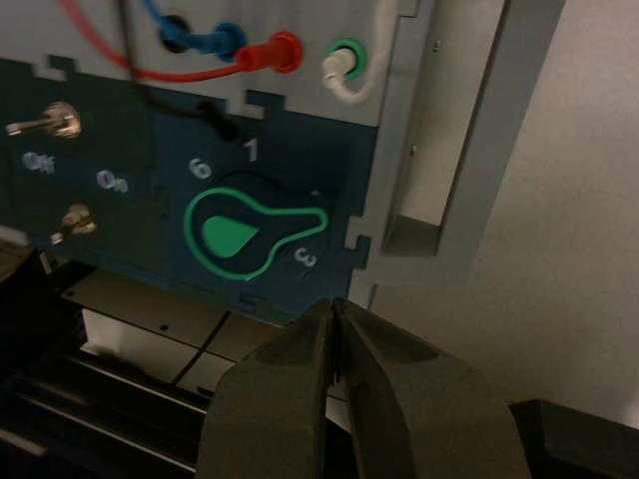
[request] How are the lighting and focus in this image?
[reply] Dim, with some blur
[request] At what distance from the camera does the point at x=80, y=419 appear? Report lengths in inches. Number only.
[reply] 15.1
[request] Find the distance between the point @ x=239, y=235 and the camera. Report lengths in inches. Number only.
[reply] 6.8
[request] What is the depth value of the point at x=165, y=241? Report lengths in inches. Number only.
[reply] 8.5
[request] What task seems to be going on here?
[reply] The gripper is positioned near a panel of switches and plugged-in cables, perhaps to operate something on it.
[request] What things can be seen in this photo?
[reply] Panel, toggle switches, colored cables and plugs, gripper fingers
